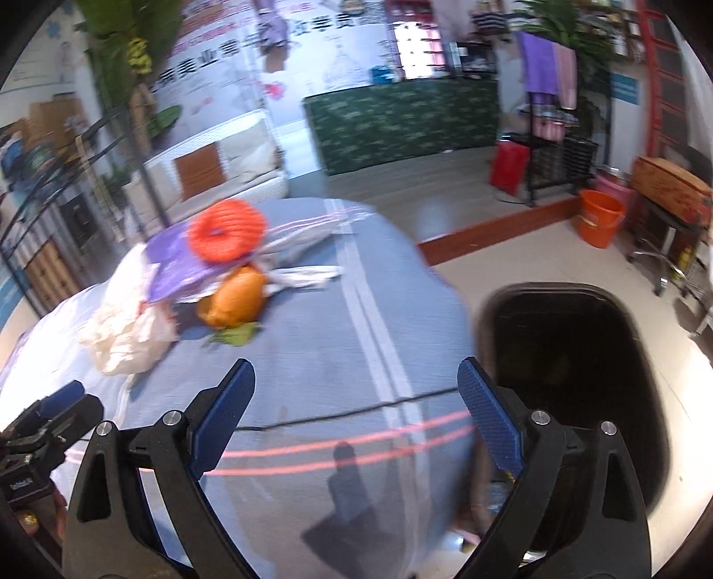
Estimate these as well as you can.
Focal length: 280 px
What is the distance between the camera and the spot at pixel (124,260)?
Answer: 29.6 cm
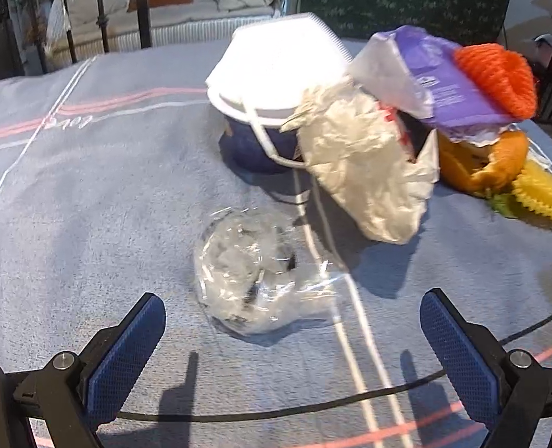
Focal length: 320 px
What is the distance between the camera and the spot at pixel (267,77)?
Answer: 19.9 cm
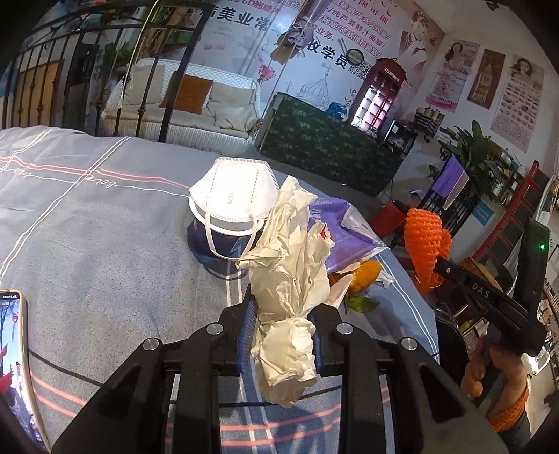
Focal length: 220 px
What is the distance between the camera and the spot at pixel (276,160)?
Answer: 231.0 cm
